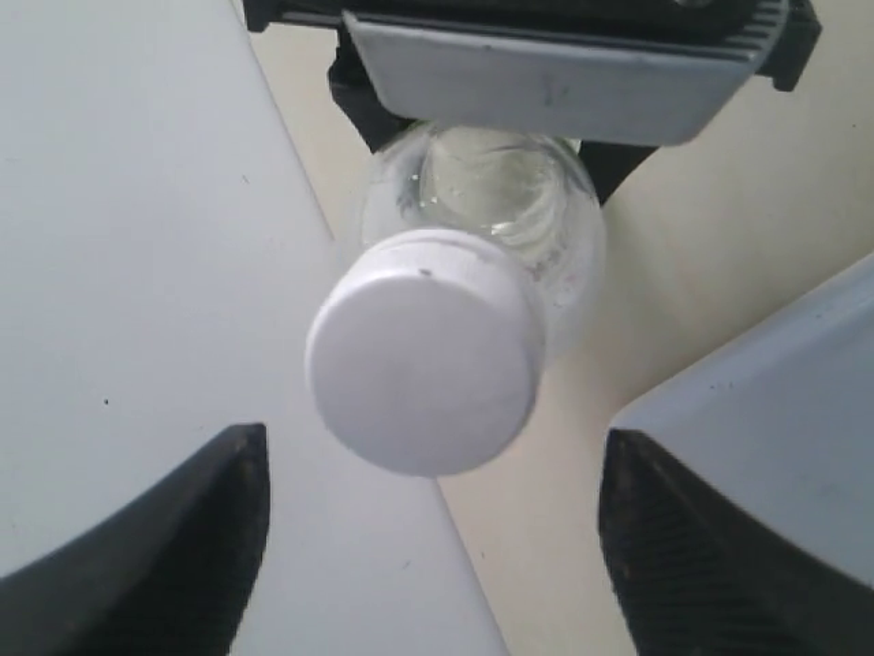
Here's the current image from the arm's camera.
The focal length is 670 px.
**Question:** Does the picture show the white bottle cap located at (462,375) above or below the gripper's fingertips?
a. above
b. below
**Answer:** a

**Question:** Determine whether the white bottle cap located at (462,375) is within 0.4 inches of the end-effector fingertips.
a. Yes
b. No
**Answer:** b

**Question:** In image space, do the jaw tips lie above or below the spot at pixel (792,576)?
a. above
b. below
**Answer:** a

